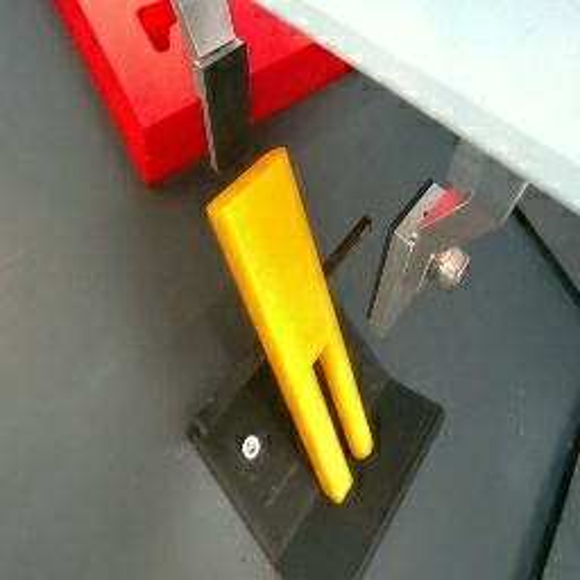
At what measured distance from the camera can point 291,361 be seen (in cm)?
16.6

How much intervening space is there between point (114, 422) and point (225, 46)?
159mm

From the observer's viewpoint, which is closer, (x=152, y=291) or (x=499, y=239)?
(x=152, y=291)

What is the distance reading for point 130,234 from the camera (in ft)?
0.74

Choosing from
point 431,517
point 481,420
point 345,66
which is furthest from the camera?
point 345,66

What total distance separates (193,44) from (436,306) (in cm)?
23.6

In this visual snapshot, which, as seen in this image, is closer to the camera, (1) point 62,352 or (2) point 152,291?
(1) point 62,352

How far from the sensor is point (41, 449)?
0.606 ft

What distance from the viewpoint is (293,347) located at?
0.17 meters

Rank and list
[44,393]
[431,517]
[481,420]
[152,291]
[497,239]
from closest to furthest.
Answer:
[44,393] < [152,291] < [431,517] < [481,420] < [497,239]

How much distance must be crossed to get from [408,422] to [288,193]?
0.14 meters

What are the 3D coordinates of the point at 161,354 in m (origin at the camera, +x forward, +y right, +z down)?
(0.215, -0.074, 0.030)

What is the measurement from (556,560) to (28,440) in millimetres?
345

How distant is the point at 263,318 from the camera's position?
154 mm

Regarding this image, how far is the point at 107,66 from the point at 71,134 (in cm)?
5.0

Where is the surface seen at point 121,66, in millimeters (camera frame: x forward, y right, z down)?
(197, -91, -94)

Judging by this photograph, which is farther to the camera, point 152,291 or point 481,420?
point 481,420

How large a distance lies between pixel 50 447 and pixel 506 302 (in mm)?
352

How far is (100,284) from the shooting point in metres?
0.21

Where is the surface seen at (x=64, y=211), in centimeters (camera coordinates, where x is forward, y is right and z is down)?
(21.7, -13.5, -3.6)

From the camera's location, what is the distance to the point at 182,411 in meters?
0.21

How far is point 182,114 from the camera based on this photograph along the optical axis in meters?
0.21

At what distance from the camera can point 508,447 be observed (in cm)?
27.6
